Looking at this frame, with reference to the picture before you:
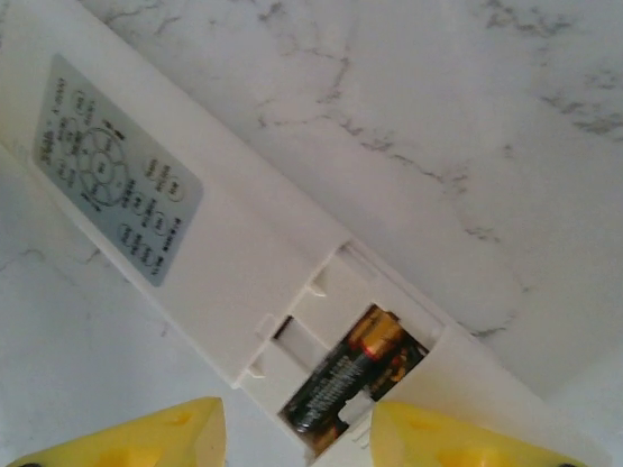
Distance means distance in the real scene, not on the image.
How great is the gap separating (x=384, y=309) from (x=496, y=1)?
6.1 centimetres

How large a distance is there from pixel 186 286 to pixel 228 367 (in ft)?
0.076

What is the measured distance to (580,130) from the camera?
81mm

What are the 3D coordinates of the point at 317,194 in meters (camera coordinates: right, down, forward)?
(0.001, -0.009, 0.109)

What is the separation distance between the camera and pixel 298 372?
4.11 inches

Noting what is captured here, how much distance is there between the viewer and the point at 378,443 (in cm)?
8.7

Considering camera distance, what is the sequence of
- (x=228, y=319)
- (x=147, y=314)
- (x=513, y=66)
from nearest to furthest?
(x=513, y=66) → (x=228, y=319) → (x=147, y=314)

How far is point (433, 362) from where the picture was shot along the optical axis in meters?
0.087

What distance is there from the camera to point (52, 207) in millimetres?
164

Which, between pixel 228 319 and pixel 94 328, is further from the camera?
pixel 94 328

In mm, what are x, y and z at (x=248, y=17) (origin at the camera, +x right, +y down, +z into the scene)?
(-15, -52, 108)

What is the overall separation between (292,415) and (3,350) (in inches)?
7.11

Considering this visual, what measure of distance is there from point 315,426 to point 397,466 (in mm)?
37

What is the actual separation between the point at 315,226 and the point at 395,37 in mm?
42

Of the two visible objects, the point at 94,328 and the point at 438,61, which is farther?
the point at 94,328

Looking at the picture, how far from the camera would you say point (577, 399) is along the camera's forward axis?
90mm

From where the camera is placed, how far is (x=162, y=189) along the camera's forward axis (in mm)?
109

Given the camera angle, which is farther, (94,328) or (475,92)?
(94,328)

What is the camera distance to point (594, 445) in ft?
0.279

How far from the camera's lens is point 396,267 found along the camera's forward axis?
0.103m

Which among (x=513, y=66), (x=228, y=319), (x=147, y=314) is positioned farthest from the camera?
(x=147, y=314)

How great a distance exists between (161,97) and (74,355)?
12.6cm

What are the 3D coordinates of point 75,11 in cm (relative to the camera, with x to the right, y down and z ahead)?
(-6.4, -6.0, 11.9)
